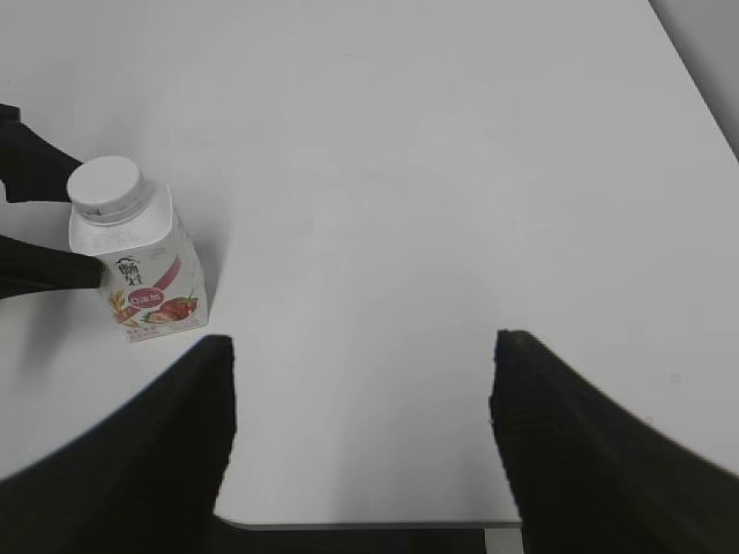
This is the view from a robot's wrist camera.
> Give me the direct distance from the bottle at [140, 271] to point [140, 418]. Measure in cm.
26.1 centimetres
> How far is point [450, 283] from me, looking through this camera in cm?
41.2 centimetres
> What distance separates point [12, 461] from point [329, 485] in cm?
19.1 centimetres
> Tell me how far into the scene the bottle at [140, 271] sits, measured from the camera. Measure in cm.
32.6 centimetres
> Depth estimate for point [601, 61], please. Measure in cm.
56.4 centimetres
